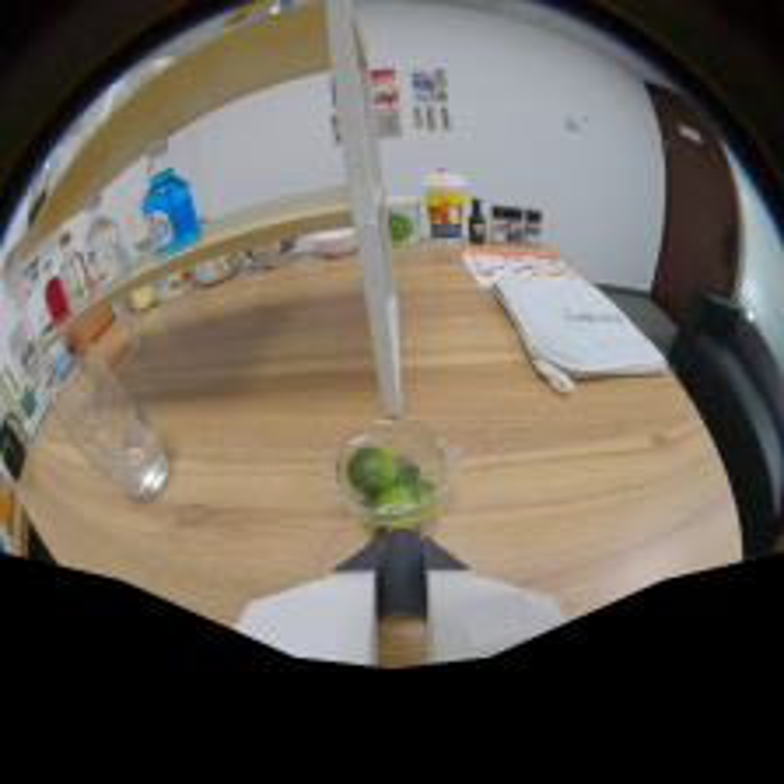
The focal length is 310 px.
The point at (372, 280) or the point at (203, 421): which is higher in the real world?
point at (372, 280)
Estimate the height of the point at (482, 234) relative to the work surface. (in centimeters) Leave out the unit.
2.3
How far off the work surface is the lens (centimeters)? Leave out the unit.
18.3
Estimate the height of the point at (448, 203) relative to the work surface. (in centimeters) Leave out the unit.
8.9
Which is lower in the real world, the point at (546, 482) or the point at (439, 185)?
point at (546, 482)
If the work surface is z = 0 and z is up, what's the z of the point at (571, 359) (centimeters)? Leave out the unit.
2.0
